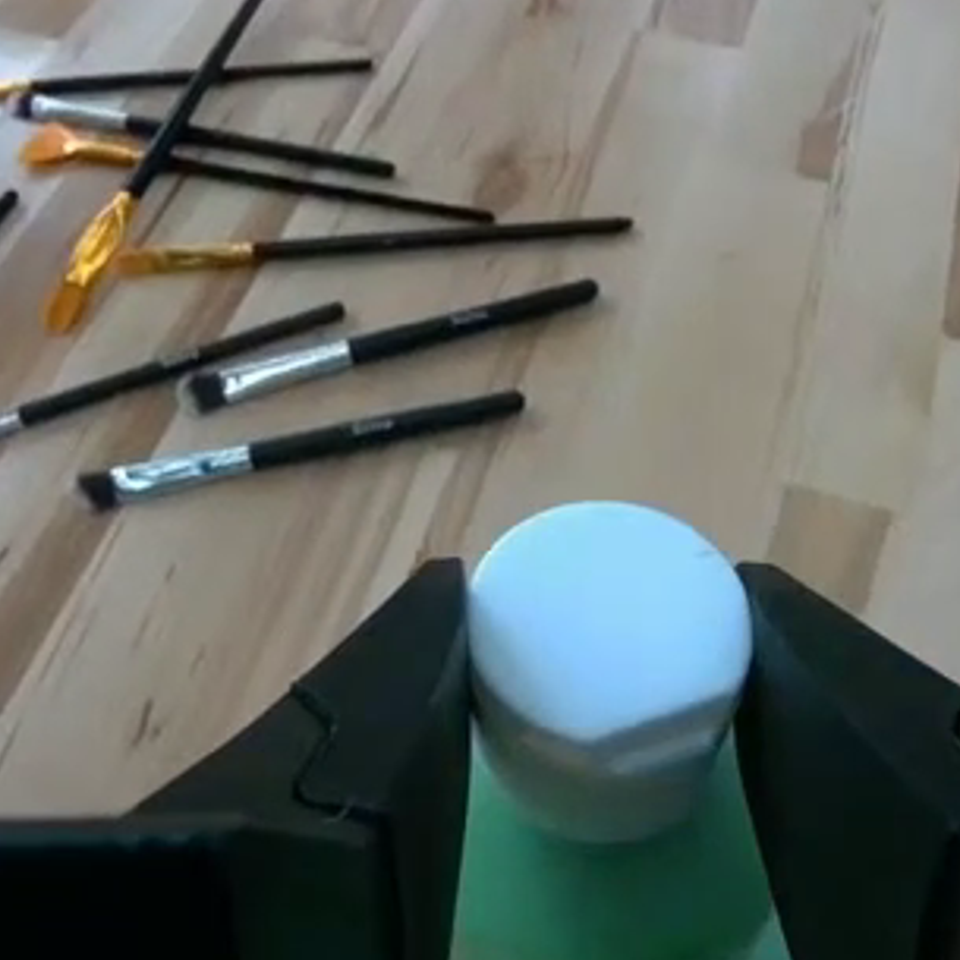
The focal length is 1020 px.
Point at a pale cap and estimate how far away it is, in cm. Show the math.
Position in the image: (605, 738)
Edges: (609, 502), (609, 841)
Span in the image = 841 - 502 = 339 px
Real span: about 3.2 cm
Distance from the camera = focal length * real span / span in the image = 1020 * 3.2 / 339 = 9.6 cm
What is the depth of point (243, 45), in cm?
40.7
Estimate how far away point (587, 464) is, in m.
0.30
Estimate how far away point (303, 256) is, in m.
0.35
